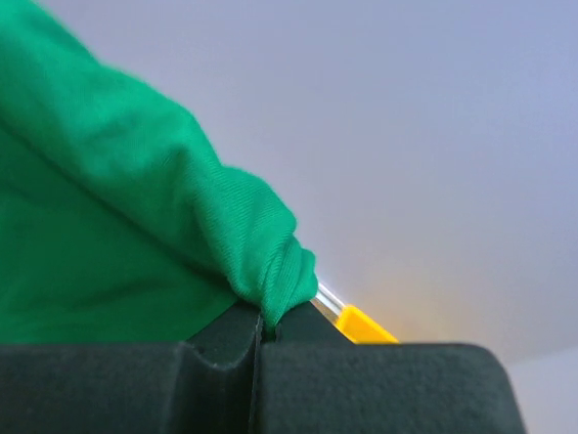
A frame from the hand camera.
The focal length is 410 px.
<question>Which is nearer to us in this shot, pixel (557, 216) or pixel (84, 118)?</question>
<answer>pixel (84, 118)</answer>
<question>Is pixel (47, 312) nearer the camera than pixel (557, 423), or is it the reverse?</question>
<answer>pixel (47, 312)</answer>
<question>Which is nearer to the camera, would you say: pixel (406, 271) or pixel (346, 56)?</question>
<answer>pixel (346, 56)</answer>
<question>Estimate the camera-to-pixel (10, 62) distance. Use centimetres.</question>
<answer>14.3 cm</answer>
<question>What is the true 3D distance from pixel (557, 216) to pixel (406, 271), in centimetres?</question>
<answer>24.3 cm</answer>
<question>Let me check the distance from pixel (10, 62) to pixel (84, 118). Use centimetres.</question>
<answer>3.3 cm</answer>
